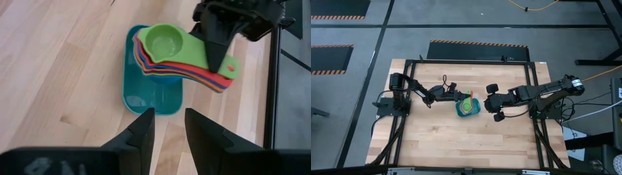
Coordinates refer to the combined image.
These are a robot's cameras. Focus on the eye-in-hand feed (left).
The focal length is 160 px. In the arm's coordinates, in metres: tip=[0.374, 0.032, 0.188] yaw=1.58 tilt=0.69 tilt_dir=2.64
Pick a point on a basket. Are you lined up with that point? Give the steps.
Basket: pixel (145, 97)
Going straight down, the gripper lands at: (121, 119)
Offset right in the picture: about 0.045 m
Offset up in the picture: about 0.045 m
Picture right, in the arm's axes = (cos(yaw), sin(yaw)) = (cos(1.58), sin(1.58)) = (-0.009, 1.000)
Picture up, in the arm's axes = (-sin(yaw), cos(yaw)) = (-1.000, -0.009)
Move = offset right * picture right + offset up * picture up = 0.045 * (-0.009, 1.000) + 0.045 * (-1.000, -0.009) = (-0.045, 0.045) m
New position = tip + move = (0.374, 0.032) + (-0.045, 0.045) = (0.329, 0.077) m
Length of the move = sqrt((-0.045)^2 + 0.045^2) = 0.064 m
Lined up (within 0.02 m)? 0.064 >= 0.02, so no
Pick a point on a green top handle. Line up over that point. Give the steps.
Green top handle: pixel (228, 65)
Going straight down, the gripper lands at: (121, 119)
Offset right in the picture: about 0.106 m
Offset up in the picture: about 0.065 m
Picture right, in the arm's axes = (cos(yaw), sin(yaw)) = (cos(1.58), sin(1.58)) = (-0.009, 1.000)
Picture up, in the arm's axes = (-sin(yaw), cos(yaw)) = (-1.000, -0.009)
Move = offset right * picture right + offset up * picture up = 0.106 * (-0.009, 1.000) + 0.065 * (-1.000, -0.009) = (-0.066, 0.105) m
New position = tip + move = (0.374, 0.032) + (-0.066, 0.105) = (0.308, 0.137) m
Length of the move = sqrt((-0.066)^2 + 0.105^2) = 0.124 m
Lined up already (within 0.02 m)? 0.124 >= 0.02, so no
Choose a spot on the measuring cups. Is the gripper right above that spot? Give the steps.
Measuring cups: pixel (165, 46)
Going straight down, the gripper lands at: (121, 119)
Offset right in the picture: about 0.032 m
Offset up in the picture: about 0.093 m
Picture right, in the arm's axes = (cos(yaw), sin(yaw)) = (cos(1.58), sin(1.58)) = (-0.009, 1.000)
Picture up, in the arm's axes = (-sin(yaw), cos(yaw)) = (-1.000, -0.009)
Move = offset right * picture right + offset up * picture up = 0.032 * (-0.009, 1.000) + 0.093 * (-1.000, -0.009) = (-0.093, 0.031) m
New position = tip + move = (0.374, 0.032) + (-0.093, 0.031) = (0.281, 0.063) m
Length of the move = sqrt((-0.093)^2 + 0.031^2) = 0.098 m
Lined up (within 0.02 m)? 0.098 >= 0.02, so no
